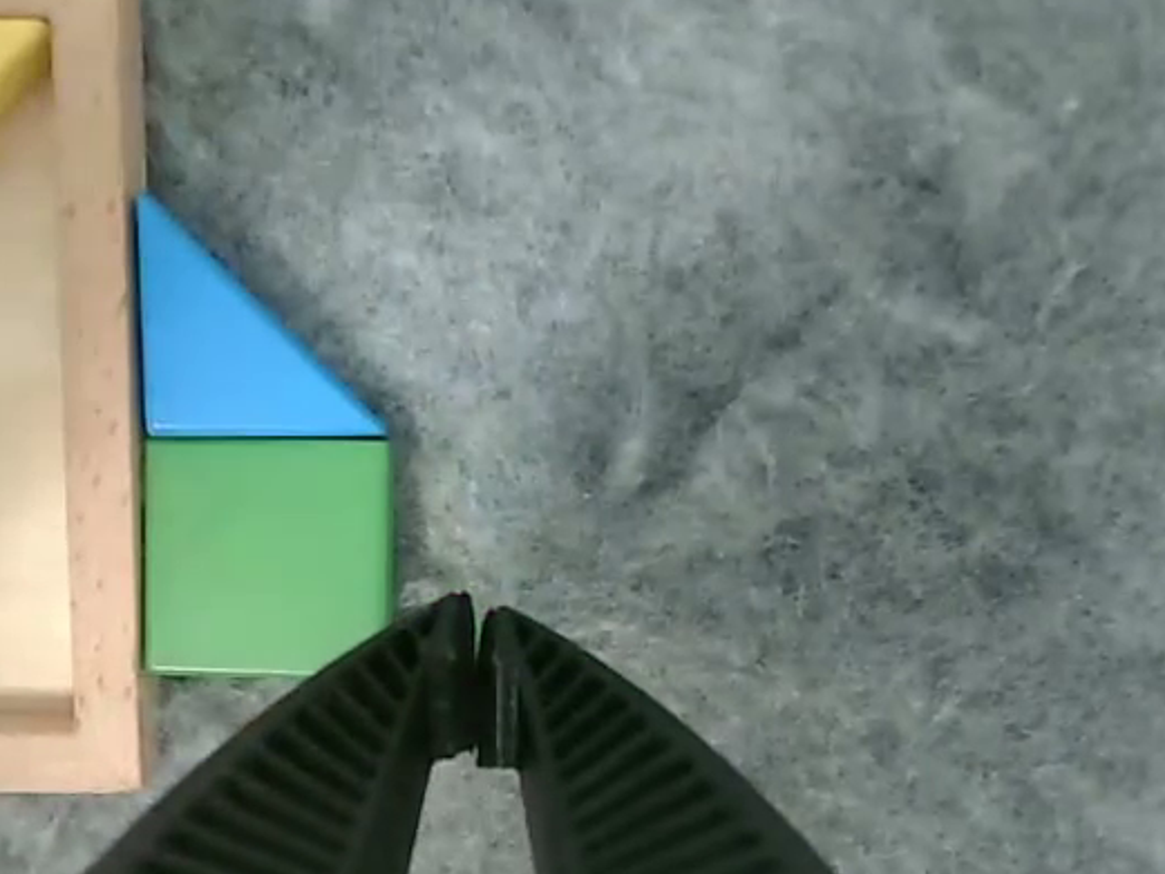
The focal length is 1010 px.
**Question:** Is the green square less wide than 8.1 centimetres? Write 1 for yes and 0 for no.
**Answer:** 1

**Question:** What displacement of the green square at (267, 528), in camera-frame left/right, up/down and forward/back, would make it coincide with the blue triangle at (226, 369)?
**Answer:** left 0.5 centimetres, up 2.3 centimetres, back 0.2 centimetres

